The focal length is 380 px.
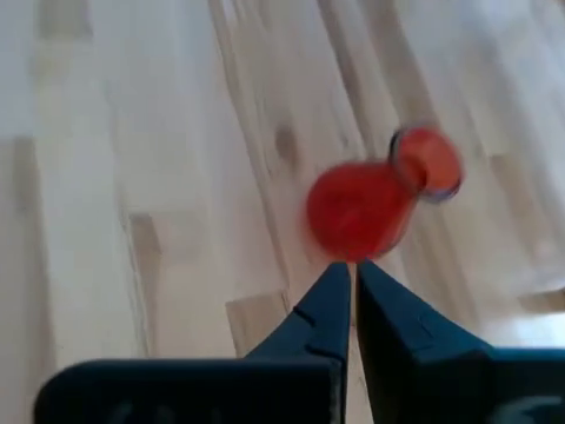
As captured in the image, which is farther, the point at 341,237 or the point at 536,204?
the point at 536,204

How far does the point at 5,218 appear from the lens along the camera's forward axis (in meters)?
0.22

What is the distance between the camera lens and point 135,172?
0.25 metres

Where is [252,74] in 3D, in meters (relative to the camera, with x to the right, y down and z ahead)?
(-0.022, -0.105, 0.296)

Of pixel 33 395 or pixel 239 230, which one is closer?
pixel 33 395

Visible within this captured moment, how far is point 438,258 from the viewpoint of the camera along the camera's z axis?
0.954ft

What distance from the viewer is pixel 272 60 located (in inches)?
12.06

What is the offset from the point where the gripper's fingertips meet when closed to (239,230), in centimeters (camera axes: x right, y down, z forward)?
(-4.8, -0.7, 14.6)

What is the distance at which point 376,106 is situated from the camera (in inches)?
12.70

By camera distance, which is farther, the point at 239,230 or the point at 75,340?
the point at 239,230

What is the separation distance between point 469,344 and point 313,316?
0.03 meters

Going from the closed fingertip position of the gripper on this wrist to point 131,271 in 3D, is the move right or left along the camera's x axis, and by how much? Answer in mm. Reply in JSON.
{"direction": "left", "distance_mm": 107}

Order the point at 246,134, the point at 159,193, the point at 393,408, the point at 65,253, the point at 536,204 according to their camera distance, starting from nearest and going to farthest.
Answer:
the point at 393,408 < the point at 65,253 < the point at 159,193 < the point at 246,134 < the point at 536,204

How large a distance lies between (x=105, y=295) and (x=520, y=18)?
525 millimetres

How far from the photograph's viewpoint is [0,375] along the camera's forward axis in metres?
0.20

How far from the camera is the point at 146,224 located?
238 mm

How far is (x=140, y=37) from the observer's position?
0.28m

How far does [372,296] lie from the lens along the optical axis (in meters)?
0.08

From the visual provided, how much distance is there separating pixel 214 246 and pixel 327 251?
3.03 inches

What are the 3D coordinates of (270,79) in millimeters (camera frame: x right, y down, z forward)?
(-9, -103, 300)

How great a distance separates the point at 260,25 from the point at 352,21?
0.09 metres

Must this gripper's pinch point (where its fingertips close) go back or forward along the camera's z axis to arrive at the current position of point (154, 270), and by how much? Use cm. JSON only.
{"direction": "forward", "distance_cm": 12.3}

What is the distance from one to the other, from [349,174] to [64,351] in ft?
0.60

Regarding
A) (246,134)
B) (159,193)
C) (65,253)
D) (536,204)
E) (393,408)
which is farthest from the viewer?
(536,204)

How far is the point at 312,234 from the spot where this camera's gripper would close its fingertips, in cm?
15.9

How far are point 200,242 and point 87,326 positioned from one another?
0.247 feet

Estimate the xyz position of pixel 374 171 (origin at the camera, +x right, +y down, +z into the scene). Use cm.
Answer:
(5.4, -2.3, 21.8)
